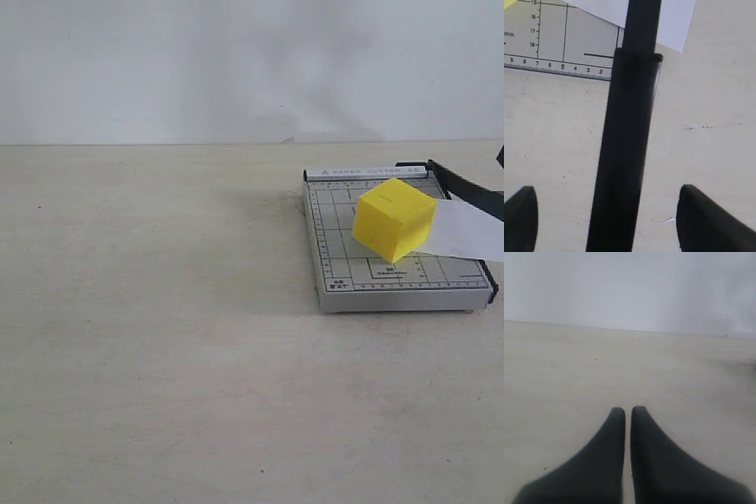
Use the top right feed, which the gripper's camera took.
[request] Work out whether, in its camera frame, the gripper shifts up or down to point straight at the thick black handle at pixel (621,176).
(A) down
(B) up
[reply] (B)
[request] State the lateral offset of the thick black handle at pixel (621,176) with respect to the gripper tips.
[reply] 0.2 inches to the right.
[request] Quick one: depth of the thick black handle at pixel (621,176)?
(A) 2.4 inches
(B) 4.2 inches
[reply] (B)
